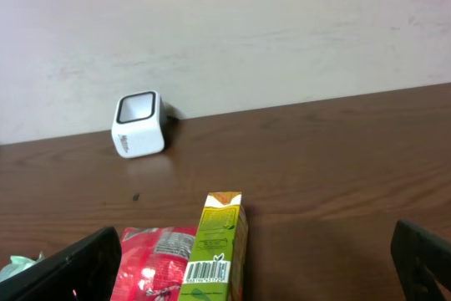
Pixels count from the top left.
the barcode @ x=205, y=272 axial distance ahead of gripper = 8.3 cm
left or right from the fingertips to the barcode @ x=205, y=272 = left
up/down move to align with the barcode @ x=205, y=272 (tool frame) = down: 10.7 cm
